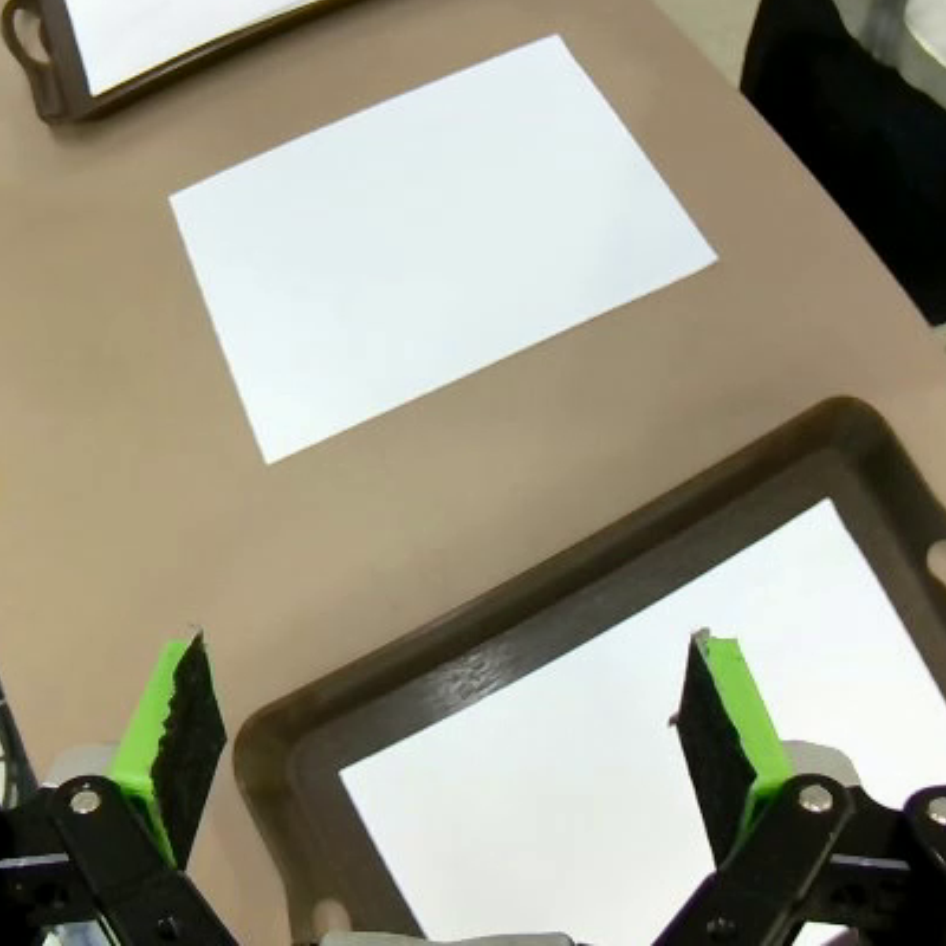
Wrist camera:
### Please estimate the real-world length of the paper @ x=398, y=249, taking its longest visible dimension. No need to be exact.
About 0.29 metres, I think.

